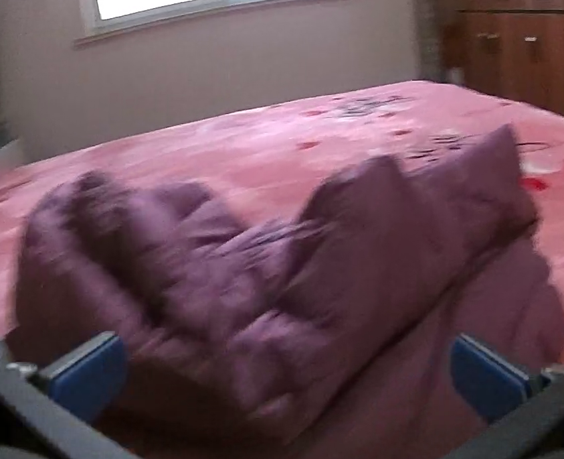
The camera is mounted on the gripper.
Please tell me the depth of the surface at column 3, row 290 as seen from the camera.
58.5cm.
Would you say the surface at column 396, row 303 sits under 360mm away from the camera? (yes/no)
Yes.
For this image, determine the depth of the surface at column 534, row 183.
57.8cm.
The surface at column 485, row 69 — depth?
202.6cm.
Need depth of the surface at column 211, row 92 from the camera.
241.7cm.
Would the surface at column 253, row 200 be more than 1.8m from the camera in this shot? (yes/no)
No.
